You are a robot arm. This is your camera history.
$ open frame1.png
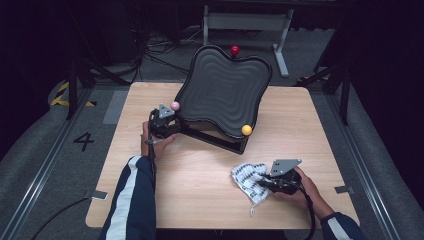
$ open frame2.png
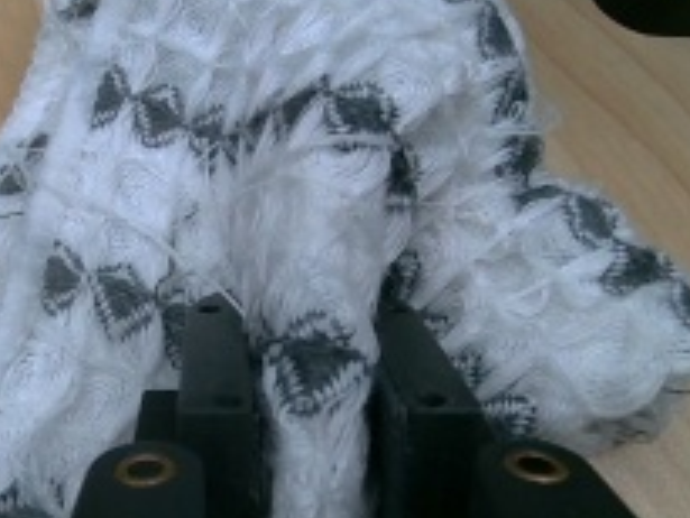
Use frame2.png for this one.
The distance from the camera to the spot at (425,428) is 2.9 inches.
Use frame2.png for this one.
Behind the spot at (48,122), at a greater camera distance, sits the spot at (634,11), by 2.5 inches.
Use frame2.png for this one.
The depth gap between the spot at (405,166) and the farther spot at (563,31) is 2.7 inches.
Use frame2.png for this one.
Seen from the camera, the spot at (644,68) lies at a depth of 6.4 inches.
